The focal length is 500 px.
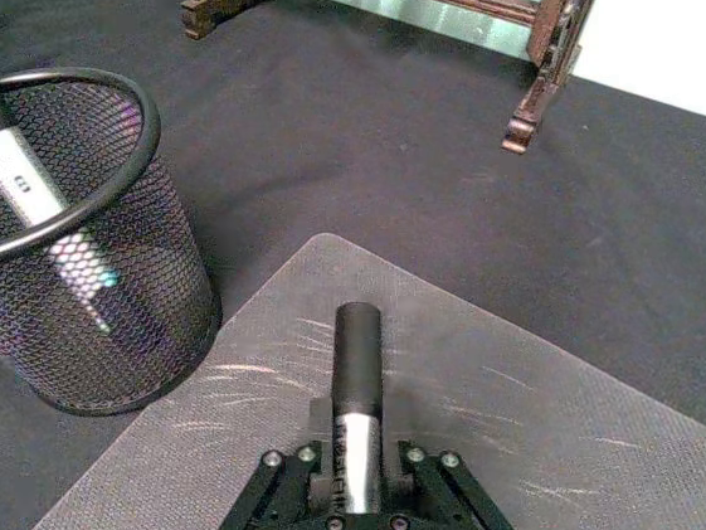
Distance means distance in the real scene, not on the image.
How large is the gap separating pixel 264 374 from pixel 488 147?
18.4 centimetres

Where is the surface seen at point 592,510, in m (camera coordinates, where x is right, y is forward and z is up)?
(0.081, 0.171, -0.083)

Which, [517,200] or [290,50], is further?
[290,50]

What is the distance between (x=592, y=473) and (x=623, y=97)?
0.249 metres

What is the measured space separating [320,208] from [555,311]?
0.123 metres

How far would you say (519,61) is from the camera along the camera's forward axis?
34.8cm

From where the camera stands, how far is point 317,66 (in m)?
0.343

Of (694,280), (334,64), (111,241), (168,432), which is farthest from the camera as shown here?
(334,64)

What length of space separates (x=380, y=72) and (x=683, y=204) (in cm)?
19.9

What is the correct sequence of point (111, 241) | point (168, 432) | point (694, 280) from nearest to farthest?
point (111, 241) → point (168, 432) → point (694, 280)

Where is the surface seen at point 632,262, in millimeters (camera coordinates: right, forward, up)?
(132, 239, 1)

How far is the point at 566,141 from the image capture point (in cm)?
29.4

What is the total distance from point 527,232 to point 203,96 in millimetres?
220

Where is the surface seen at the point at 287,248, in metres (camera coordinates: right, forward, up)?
(-0.032, 0.242, 0.008)

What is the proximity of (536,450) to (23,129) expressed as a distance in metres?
0.215

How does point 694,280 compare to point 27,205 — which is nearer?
point 27,205

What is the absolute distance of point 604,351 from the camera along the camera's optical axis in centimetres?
20.9

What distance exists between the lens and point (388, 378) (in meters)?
0.200

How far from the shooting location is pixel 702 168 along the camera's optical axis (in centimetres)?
28.0

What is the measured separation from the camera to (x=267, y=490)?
126 mm

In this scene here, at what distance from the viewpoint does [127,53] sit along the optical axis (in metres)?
0.352

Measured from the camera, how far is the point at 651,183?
273 mm
